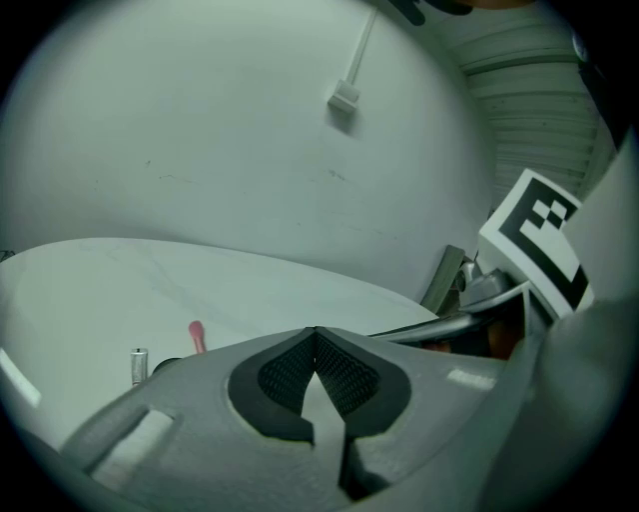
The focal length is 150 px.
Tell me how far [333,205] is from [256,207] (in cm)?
25.3

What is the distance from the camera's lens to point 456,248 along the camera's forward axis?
0.804m

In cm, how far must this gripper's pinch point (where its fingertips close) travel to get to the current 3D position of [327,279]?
34.4

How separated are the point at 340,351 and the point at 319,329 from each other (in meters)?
0.028

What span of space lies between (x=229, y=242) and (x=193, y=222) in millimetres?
125

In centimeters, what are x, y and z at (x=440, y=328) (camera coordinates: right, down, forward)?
(5.8, 3.5, 5.5)

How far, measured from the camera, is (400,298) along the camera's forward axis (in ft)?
1.562

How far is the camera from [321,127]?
0.394 m

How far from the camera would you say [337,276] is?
0.504m

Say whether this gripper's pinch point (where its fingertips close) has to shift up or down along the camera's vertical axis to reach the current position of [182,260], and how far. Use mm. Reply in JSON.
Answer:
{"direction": "up", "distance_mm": 39}

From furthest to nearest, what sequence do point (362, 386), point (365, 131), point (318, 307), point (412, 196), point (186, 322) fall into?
1. point (412, 196)
2. point (365, 131)
3. point (318, 307)
4. point (186, 322)
5. point (362, 386)

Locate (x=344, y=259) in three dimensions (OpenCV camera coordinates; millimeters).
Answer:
(109, 21, 585)

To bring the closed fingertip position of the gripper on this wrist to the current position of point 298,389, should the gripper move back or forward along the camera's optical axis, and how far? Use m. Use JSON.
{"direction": "back", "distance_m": 0.030}

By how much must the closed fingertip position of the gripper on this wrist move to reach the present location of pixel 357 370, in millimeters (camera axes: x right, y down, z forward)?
(12, 3, -49)

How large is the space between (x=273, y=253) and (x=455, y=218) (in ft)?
3.866

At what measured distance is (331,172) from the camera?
1.498 feet

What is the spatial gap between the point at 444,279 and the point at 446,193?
562 mm

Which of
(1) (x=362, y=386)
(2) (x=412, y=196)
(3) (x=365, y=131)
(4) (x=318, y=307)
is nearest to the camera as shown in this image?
(1) (x=362, y=386)

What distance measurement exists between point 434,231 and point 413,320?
66.5 cm

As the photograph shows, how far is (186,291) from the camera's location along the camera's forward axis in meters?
0.209

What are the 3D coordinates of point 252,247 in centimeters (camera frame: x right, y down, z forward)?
(-20.6, -2.1, 45.4)

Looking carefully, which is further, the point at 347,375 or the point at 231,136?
the point at 231,136

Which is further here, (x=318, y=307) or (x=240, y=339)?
(x=318, y=307)

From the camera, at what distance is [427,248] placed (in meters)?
0.773

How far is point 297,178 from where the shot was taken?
1.410 ft

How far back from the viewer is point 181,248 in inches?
12.88

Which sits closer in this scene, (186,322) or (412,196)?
(186,322)
